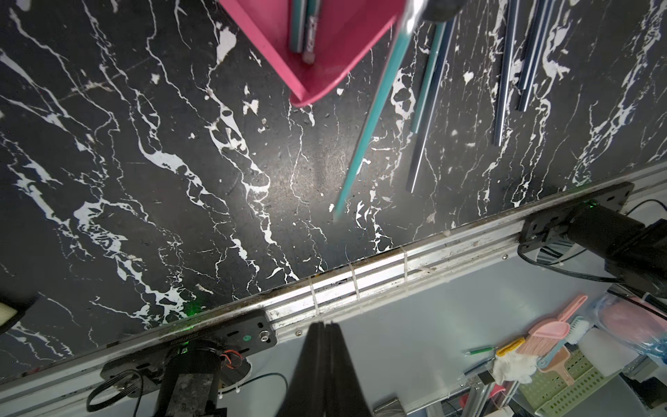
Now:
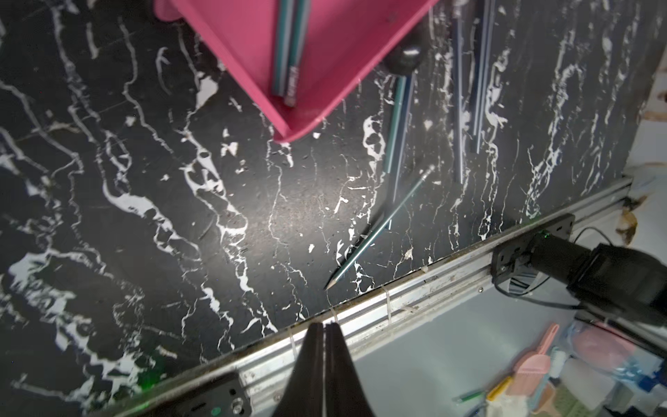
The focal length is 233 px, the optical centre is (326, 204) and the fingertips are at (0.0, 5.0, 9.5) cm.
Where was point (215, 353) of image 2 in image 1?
[244, 293]
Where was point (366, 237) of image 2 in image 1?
[388, 200]
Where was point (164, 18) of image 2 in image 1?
out of view
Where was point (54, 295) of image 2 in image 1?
[111, 237]
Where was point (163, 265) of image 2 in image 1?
[195, 216]
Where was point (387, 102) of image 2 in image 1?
[422, 51]
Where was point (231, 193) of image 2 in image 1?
[253, 152]
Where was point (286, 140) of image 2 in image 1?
[303, 104]
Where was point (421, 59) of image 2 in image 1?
[461, 0]
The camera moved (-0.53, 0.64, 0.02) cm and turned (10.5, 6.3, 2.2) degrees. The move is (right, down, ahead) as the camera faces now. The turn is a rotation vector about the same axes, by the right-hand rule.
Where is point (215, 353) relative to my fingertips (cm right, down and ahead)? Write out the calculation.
Match in image 1: (244, 293)
Lens distortion: small
Without the rotation = (244, 293) rotated by (-10.5, -6.3, -2.2) degrees = (209, 357)
Disparity in x = 209 - 215 = -6 px, too small to triangulate
Depth ~ 25.2 cm
Right of the camera ~ -12.0 cm
Down from the camera ~ 15.2 cm
From the fingertips = (right, down, depth) - fingertips = (-12.0, 15.2, 25.2) - (0.0, 5.0, 9.5) = (-12.0, 10.2, 15.7) cm
Would closing now pinch that exact spot? no
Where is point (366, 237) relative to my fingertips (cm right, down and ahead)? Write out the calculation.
Match in image 1: (388, 200)
Lens distortion: small
Without the rotation = (388, 200) rotated by (-10.5, -6.3, -2.2) degrees = (362, 241)
Disparity in x = 362 - 366 = -4 px, too small to triangulate
Depth ~ 27.7 cm
Right of the camera = (x - centre x) * depth / focal length = (366 - 326) * 27.7 / 233 = 4.8 cm
Down from the camera = (y - centre y) * depth / focal length = (237 - 204) * 27.7 / 233 = 3.9 cm
From the fingertips = (right, down, depth) - fingertips = (4.8, 3.9, 27.7) - (0.0, 5.0, 9.5) = (4.8, -1.1, 18.2) cm
Would closing now pinch that exact spot? no
